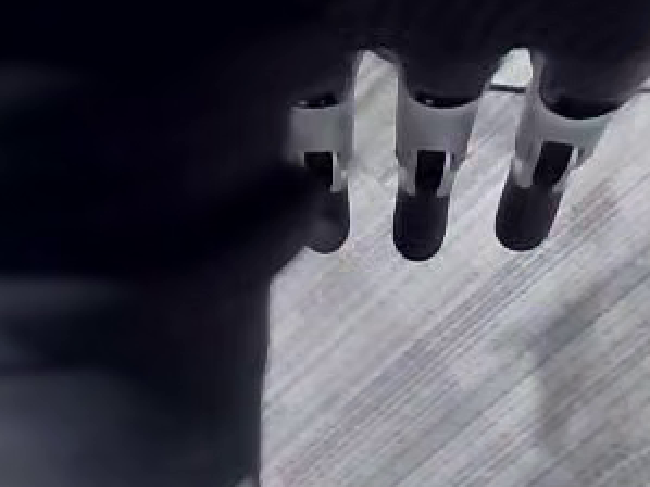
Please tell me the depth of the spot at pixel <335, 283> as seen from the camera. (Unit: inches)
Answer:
roughly 28.1 inches
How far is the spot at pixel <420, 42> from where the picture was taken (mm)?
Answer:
roughly 82 millimeters
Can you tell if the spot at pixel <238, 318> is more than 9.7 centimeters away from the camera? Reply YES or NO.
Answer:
NO
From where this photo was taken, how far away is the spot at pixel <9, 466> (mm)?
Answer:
roughly 63 millimeters
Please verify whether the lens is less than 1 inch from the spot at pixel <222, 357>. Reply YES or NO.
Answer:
NO
